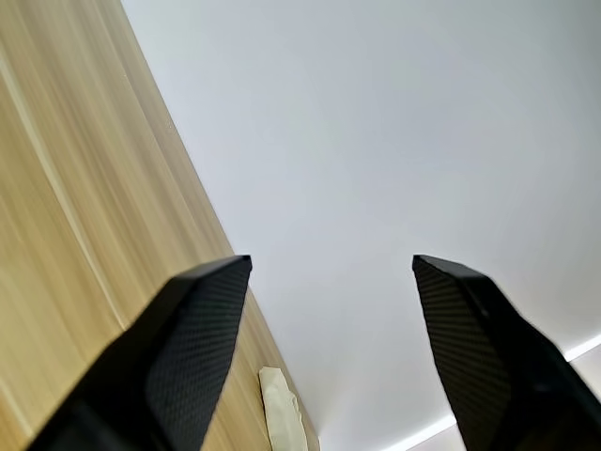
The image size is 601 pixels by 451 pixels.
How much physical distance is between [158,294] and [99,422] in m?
0.028

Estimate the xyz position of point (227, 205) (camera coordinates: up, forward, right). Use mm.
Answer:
(76, 609, -168)

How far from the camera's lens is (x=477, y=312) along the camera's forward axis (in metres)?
0.063

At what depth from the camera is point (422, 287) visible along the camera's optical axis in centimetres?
9.4

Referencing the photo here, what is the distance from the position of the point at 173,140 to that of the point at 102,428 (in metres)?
0.604

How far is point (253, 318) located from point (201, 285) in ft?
1.808

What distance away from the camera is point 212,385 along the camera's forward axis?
0.252ft

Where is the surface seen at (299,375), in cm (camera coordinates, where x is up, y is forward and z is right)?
(-31.6, 67.1, -1.7)

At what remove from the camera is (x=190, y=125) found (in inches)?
22.97

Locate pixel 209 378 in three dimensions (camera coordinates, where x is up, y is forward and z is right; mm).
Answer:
(-36, 75, -25)

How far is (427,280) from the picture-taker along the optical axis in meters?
0.088

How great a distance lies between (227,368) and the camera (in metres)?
0.086

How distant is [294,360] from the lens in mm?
667

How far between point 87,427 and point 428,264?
86 millimetres

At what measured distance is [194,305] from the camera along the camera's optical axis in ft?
0.215

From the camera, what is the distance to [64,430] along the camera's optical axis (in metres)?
0.044
